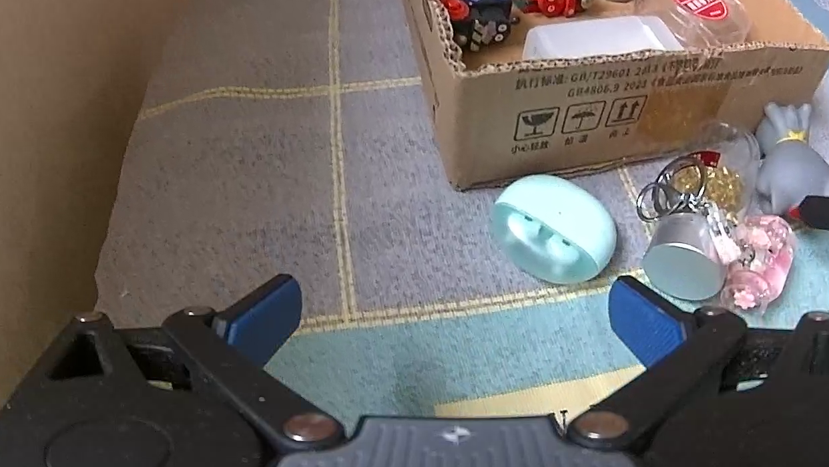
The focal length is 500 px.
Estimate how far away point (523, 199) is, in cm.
22.8
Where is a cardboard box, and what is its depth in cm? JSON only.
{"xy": [629, 109], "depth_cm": 23.3}
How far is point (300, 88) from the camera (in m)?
0.295
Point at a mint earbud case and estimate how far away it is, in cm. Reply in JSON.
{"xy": [552, 239], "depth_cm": 21.6}
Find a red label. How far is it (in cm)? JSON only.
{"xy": [695, 5], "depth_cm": 28.9}
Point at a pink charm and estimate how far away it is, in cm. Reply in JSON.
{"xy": [762, 266], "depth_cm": 20.1}
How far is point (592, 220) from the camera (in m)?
0.221
